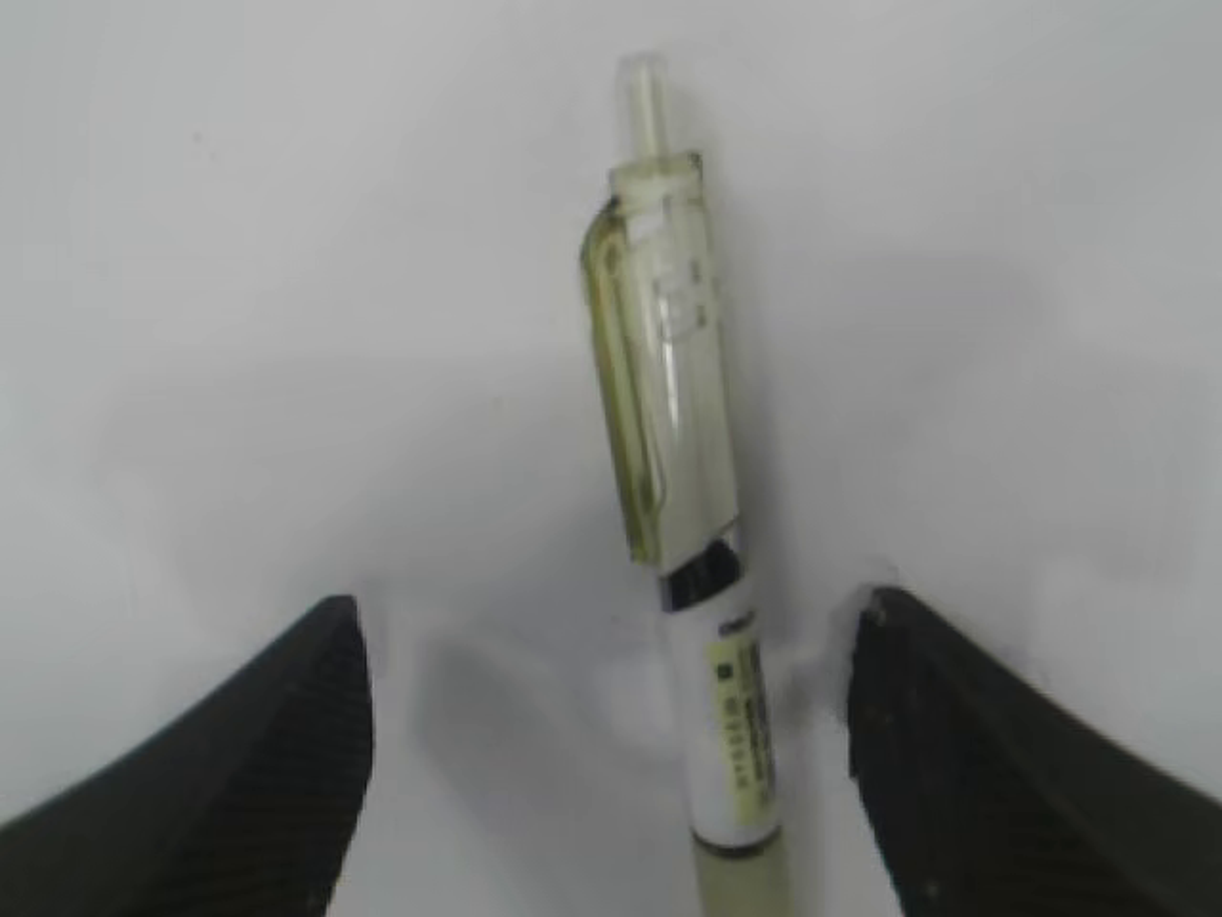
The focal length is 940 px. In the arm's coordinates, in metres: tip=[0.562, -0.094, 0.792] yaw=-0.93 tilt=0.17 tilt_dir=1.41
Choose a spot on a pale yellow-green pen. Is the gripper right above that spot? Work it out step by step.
Pale yellow-green pen: at (686, 495)
Going straight down, the gripper lands at: (608, 602)
Gap right in the picture ~ 0.010 m
Gap up in the picture ~ 0.019 m
Picture right, in the arm's axes = (cos(yaw), sin(yaw)) = (cos(-0.93), sin(-0.93)) = (0.598, -0.802)
Picture up, in the arm's axes = (-sin(yaw), cos(yaw)) = (0.802, 0.598)
Move = gap right * picture right + gap up * picture up = 0.010 * (0.598, -0.802) + 0.019 * (0.802, 0.598) = (0.021, 0.003) m
Goal = tip + move = (0.562, -0.094) + (0.021, 0.003) = (0.583, -0.091) m
Length of the move = sqrt(0.021**2 + 0.003**2) = 0.021 m
Lined up (within 0.02 m)? 0.021 >= 0.02, so no
